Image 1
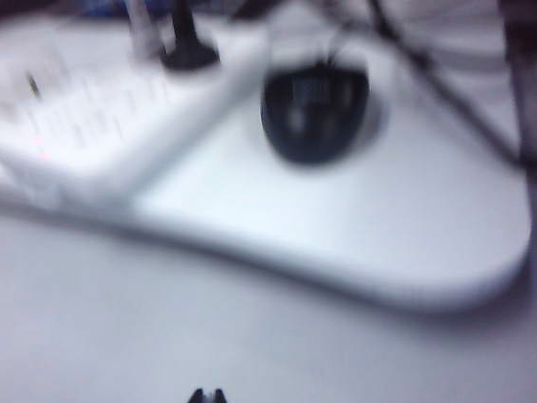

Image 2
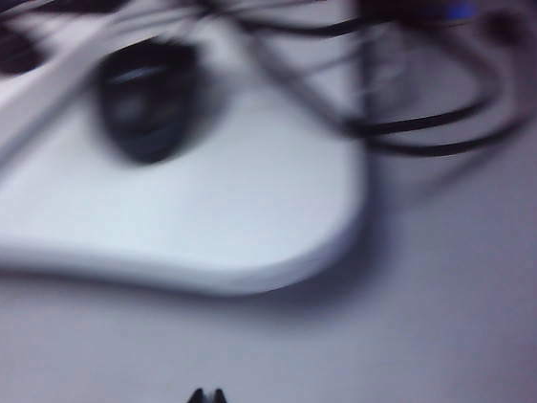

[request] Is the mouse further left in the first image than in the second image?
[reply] no
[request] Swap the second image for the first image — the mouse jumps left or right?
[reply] right
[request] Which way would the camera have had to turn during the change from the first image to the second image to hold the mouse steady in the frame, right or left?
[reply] left
